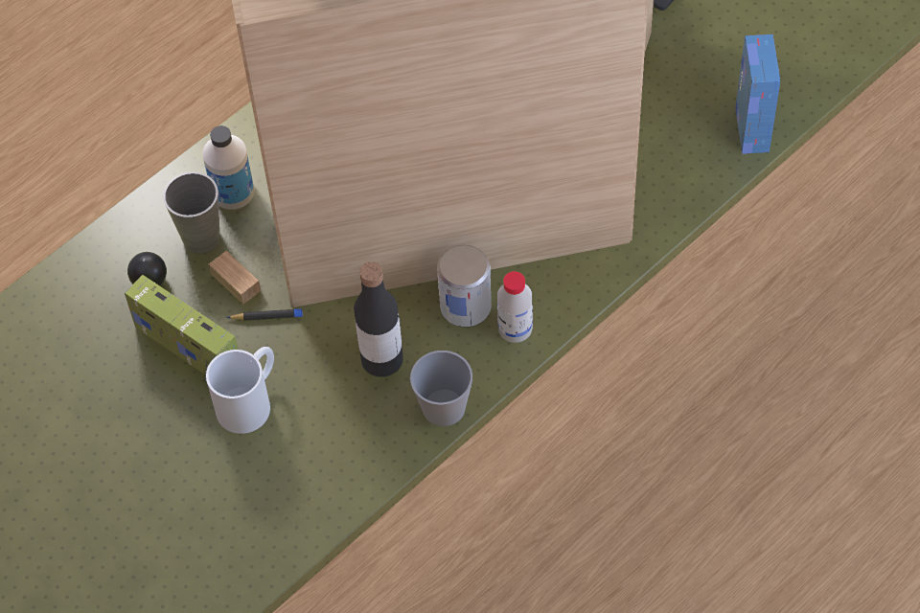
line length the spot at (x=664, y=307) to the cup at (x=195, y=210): 4 feet
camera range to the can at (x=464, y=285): 10 feet
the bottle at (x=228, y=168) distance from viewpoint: 10 feet
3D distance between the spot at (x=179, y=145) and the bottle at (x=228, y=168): 4 feet
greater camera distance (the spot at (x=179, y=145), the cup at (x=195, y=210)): the spot at (x=179, y=145)
